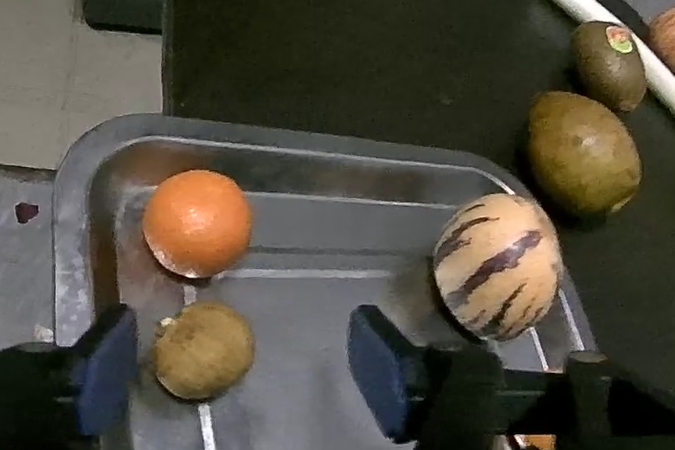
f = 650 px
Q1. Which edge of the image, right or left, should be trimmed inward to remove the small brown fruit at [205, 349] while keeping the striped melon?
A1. Left.

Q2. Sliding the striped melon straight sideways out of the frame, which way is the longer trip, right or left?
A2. Left.

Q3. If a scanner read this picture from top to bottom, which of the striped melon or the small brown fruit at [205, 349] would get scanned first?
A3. The striped melon.

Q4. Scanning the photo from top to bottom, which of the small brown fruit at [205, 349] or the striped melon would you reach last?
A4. The small brown fruit.

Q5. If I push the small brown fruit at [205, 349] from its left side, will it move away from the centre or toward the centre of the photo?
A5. Toward the centre.

